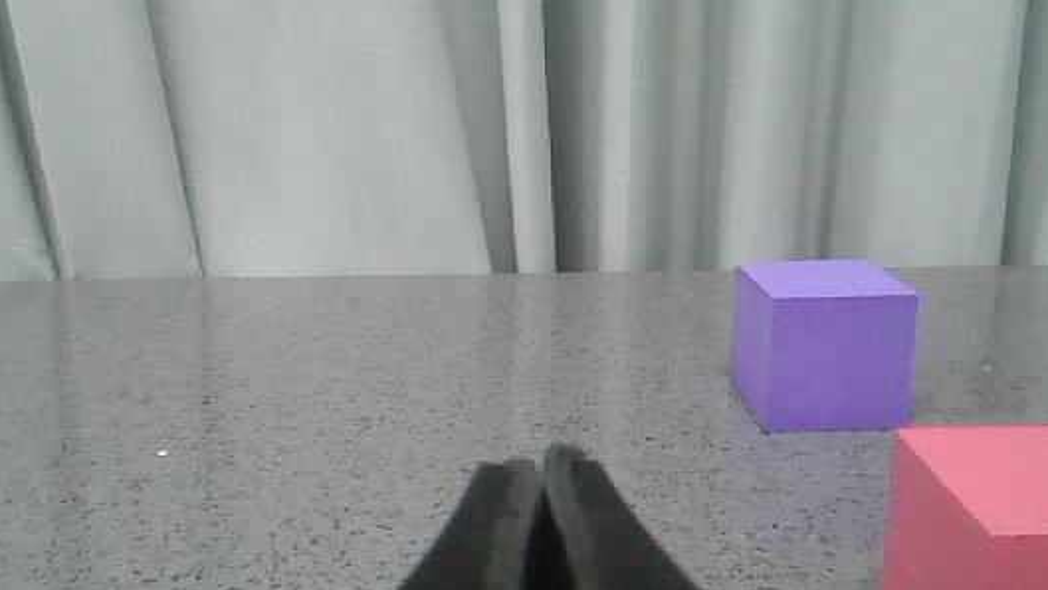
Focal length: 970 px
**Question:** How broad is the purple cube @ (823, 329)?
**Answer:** Something like 3.1 inches.

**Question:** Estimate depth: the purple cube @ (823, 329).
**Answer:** It's about 15.7 inches away.

